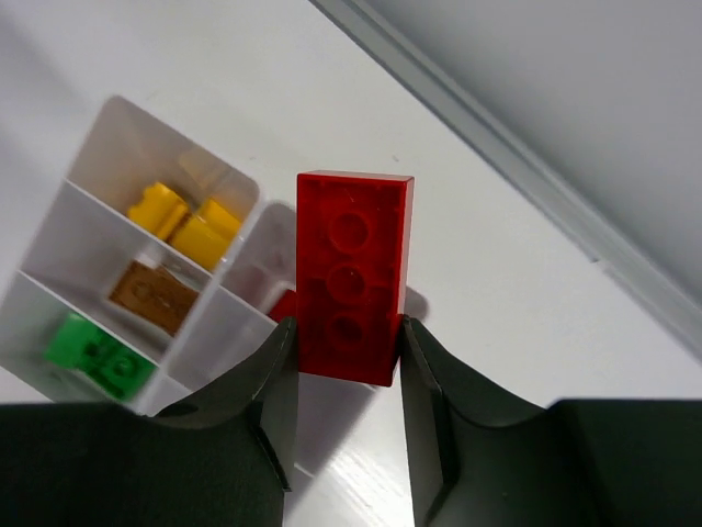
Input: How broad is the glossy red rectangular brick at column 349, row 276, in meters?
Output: 0.032 meters or so.
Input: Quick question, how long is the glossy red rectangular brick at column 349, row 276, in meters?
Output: Roughly 0.062 meters.
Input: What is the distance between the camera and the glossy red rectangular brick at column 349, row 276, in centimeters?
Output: Around 12.6 centimeters.
